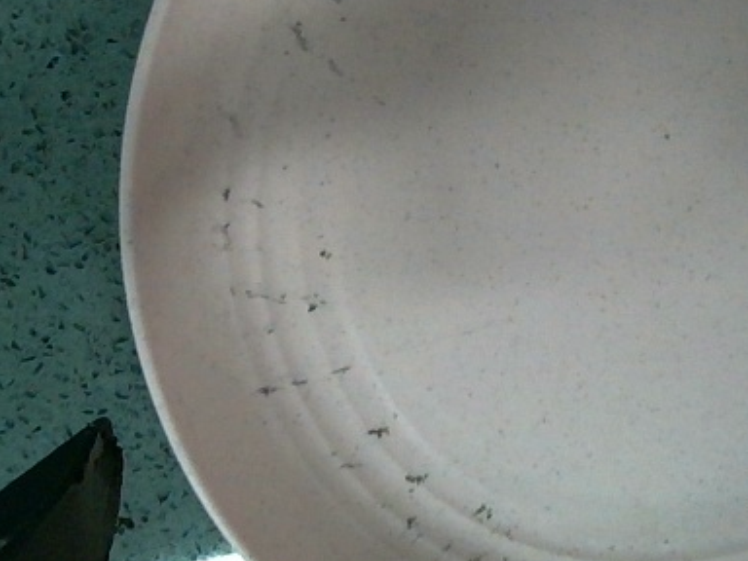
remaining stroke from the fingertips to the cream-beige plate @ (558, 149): 79 millimeters
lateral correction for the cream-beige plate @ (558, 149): Right
